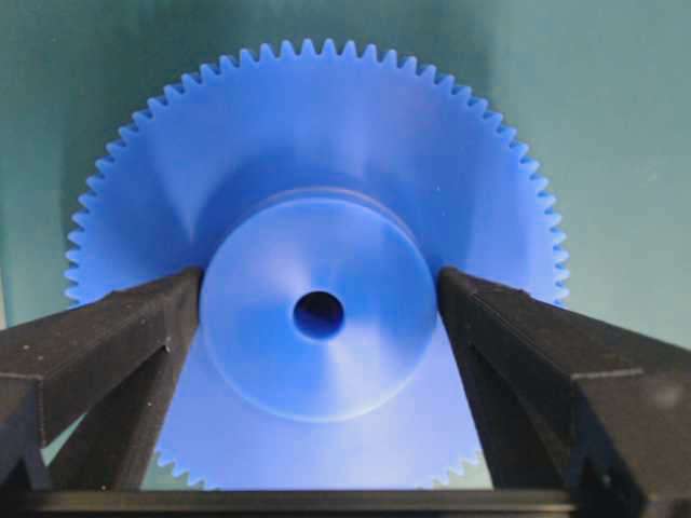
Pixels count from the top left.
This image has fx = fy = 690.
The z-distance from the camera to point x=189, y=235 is 16.4 centimetres.
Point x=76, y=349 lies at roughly 10.8 centimetres from the camera.
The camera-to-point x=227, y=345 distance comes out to 15.7 centimetres.
